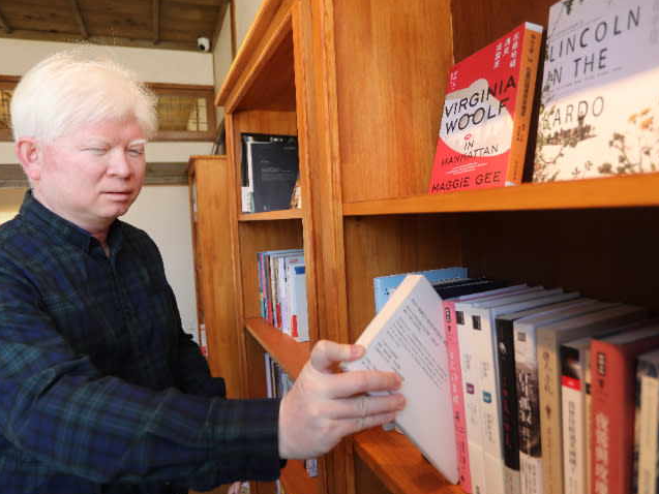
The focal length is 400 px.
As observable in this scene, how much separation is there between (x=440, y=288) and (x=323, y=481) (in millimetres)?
522

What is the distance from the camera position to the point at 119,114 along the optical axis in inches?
32.9

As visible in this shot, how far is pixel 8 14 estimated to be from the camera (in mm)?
3569

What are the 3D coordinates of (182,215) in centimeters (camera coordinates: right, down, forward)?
(-172, -37, 462)

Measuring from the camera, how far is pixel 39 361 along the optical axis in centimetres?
57

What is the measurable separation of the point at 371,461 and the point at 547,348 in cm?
42

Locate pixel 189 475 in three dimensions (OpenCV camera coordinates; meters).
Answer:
(-0.18, 0.30, 0.53)

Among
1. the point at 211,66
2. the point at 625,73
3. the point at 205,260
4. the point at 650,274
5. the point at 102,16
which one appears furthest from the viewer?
the point at 211,66

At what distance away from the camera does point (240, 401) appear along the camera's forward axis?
564 mm

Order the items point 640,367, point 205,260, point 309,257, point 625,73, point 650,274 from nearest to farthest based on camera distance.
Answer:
point 640,367 → point 625,73 → point 650,274 → point 309,257 → point 205,260

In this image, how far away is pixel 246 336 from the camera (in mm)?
1675

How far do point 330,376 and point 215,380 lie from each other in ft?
2.89

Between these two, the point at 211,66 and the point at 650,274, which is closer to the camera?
the point at 650,274

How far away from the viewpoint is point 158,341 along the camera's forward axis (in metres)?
1.03

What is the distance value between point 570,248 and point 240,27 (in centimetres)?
297

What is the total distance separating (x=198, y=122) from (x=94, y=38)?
1.29 meters

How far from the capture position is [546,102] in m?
0.58

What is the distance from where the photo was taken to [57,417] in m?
0.53

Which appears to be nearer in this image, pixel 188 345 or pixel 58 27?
pixel 188 345

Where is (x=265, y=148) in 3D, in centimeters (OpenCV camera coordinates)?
(-25, -39, 154)

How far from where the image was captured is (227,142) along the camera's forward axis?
1.66 metres

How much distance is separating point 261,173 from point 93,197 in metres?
0.74

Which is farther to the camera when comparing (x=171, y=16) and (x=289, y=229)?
(x=171, y=16)
